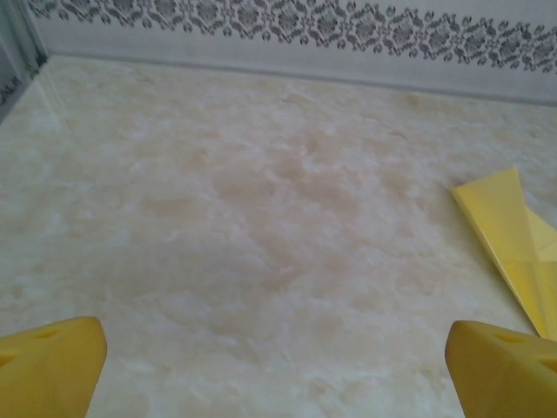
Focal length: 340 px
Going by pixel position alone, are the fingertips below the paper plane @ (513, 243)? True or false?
true

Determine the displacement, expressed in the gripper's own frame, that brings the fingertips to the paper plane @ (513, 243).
right by 24.4cm, down by 10.9cm and forward by 22.9cm

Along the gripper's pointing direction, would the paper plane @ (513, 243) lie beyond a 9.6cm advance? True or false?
true

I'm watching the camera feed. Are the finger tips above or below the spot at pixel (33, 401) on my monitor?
above

